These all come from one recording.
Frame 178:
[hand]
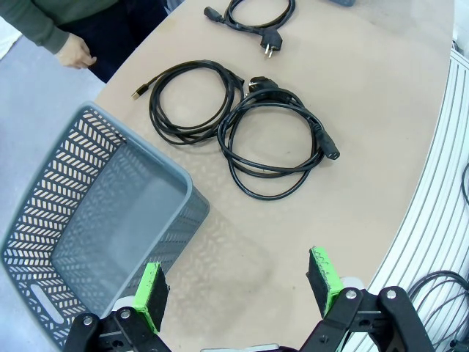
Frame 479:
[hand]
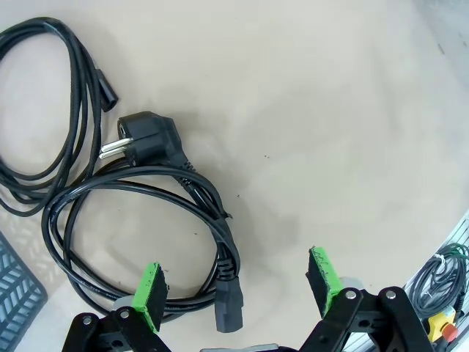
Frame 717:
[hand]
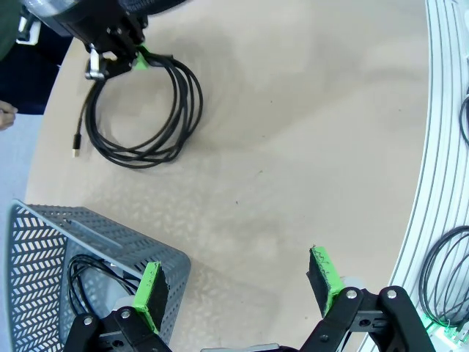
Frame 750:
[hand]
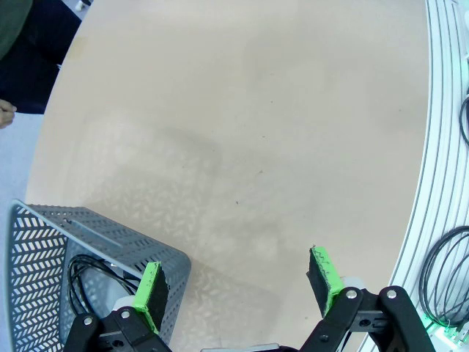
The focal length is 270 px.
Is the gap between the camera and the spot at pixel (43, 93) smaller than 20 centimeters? no
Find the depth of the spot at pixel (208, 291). ~32.2 centimeters
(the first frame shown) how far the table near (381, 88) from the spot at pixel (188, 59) ~35.8 centimeters
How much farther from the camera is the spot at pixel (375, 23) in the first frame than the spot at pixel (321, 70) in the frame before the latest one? 12.1 centimeters
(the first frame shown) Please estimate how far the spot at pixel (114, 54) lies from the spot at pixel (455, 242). ~104.2 centimeters
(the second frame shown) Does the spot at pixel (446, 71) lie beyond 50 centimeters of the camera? no
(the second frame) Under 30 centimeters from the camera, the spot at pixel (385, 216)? yes
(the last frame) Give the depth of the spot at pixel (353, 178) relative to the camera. ~30.2 centimeters
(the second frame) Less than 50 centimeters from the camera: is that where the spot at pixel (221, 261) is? yes
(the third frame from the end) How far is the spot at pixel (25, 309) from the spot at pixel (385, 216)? ~34.6 centimeters
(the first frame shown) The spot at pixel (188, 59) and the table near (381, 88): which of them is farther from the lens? the spot at pixel (188, 59)
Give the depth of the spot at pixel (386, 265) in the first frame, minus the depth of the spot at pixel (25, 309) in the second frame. 27.1 centimeters
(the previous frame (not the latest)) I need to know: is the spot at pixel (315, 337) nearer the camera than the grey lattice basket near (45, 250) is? yes
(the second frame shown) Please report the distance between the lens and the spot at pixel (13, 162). ~17.8 centimeters
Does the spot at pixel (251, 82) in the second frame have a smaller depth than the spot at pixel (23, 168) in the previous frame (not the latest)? yes
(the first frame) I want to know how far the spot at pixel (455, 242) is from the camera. ~41.7 centimeters
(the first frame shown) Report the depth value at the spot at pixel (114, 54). ~70.6 centimeters
